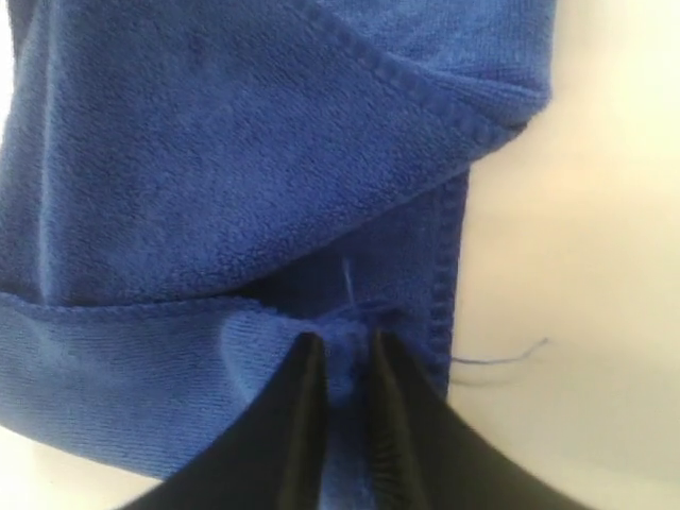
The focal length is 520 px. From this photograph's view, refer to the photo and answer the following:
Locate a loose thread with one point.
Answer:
(492, 361)

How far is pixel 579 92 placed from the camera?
131mm

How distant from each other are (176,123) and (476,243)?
0.080 m

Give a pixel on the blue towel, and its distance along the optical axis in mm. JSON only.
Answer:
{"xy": [211, 181], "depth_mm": 126}

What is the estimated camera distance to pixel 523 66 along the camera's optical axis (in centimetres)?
11.0

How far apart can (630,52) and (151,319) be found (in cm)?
13.5

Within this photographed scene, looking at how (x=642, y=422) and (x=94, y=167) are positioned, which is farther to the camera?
(x=94, y=167)

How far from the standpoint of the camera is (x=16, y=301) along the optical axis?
5.82 inches

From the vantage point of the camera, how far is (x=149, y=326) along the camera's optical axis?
0.445ft

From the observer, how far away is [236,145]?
12.3 cm

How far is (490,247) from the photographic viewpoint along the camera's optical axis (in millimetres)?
133

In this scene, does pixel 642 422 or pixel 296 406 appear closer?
pixel 296 406

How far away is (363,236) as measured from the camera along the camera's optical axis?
0.128 meters

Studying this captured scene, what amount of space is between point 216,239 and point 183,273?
12 millimetres

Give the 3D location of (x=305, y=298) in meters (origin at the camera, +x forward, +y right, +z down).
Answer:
(0.133, -0.008, 0.017)

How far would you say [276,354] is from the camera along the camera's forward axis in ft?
0.404

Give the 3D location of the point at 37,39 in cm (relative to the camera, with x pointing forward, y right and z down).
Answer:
(13.4, -7.6, -4.9)
